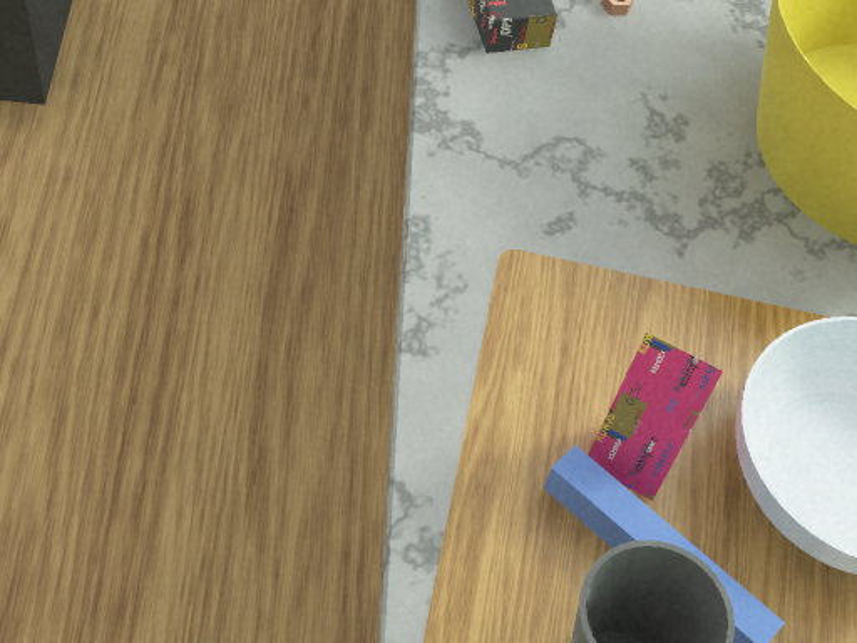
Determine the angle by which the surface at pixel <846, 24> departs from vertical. 13 deg
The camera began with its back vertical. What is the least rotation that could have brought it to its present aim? 56 deg
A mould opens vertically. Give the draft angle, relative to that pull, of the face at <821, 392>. 50 deg
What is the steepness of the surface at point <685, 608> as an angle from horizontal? 83 deg
